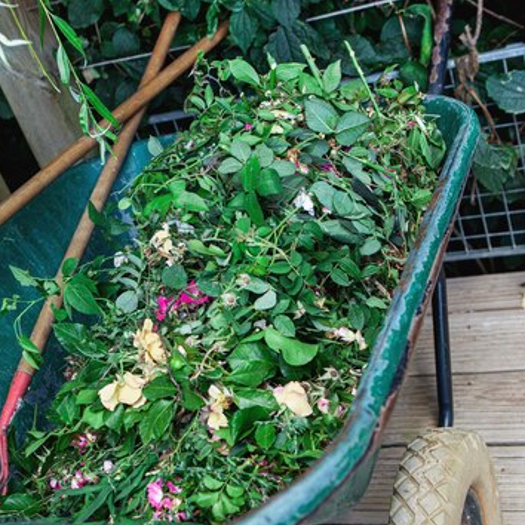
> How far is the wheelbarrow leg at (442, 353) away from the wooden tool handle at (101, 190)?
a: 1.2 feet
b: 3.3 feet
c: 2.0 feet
c
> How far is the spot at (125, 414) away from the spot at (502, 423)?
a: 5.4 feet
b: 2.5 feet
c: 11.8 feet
b
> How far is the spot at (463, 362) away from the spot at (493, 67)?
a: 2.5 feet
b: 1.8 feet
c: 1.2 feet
b
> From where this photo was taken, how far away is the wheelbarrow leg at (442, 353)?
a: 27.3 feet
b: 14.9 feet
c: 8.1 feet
c
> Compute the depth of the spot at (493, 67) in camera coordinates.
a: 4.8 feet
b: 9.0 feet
b
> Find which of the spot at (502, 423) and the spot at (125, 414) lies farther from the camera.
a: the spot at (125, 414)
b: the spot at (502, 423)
b
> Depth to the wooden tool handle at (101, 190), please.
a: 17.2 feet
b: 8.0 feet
b
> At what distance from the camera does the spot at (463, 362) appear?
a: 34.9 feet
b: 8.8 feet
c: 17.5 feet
b
